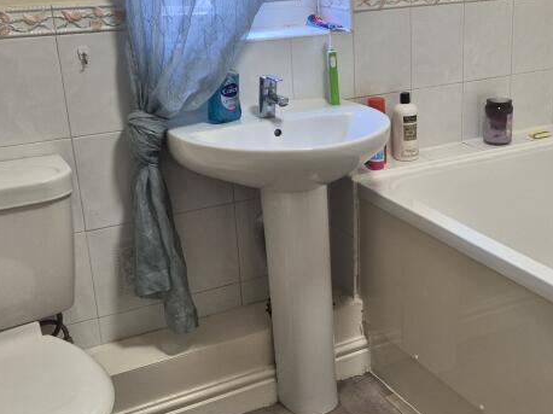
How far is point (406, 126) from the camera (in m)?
2.412
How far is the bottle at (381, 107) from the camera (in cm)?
243.9
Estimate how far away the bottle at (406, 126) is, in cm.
243.5
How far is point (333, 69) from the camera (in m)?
2.237
